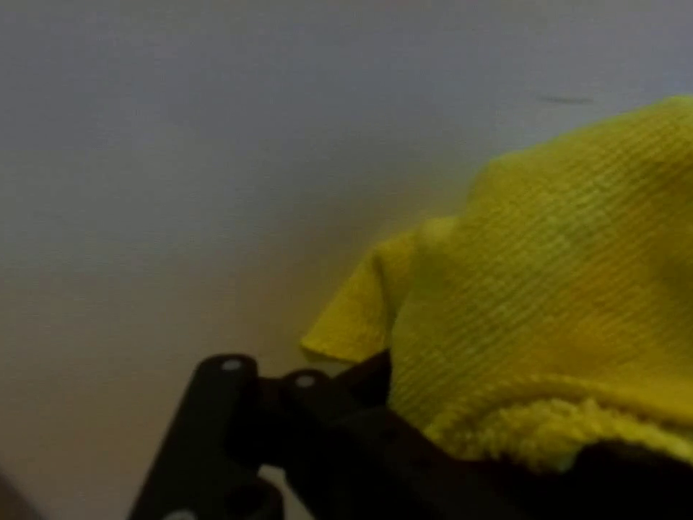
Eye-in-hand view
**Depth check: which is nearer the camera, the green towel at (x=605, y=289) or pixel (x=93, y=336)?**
I'd say the green towel at (x=605, y=289).

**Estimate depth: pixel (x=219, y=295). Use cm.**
Pixel (x=219, y=295) sits about 16.4 cm away.

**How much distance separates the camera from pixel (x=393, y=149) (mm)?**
138 mm, roughly.

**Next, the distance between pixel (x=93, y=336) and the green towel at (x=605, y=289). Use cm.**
Best guess: 15.4 cm.

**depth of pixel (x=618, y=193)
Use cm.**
Approximately 10.4 cm.

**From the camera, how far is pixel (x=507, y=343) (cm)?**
Roughly 10.7 cm.

